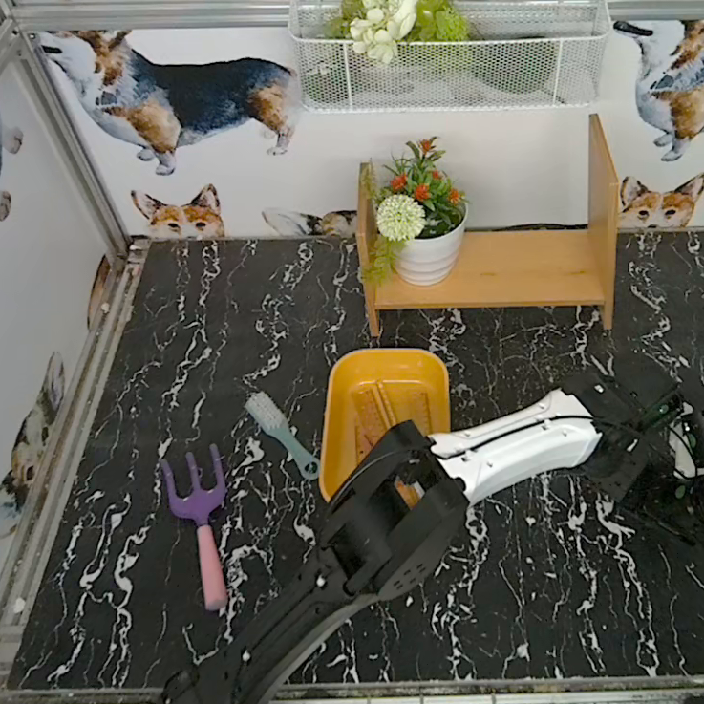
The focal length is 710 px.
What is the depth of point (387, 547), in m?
0.59
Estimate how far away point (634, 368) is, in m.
1.07
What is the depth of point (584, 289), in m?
1.07
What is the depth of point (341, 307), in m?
1.15
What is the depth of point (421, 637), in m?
0.83
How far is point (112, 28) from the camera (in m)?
0.98
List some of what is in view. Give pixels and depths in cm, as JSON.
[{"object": "potted flower plant", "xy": [420, 209], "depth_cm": 96.0}, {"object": "white wire basket", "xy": [524, 47], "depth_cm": 86.2}, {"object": "green fern white flowers", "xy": [391, 3], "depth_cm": 80.7}, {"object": "wooden shelf", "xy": [403, 267], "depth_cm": 103.2}]
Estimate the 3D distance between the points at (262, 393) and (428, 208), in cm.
35.8
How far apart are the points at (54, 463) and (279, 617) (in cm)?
56.4
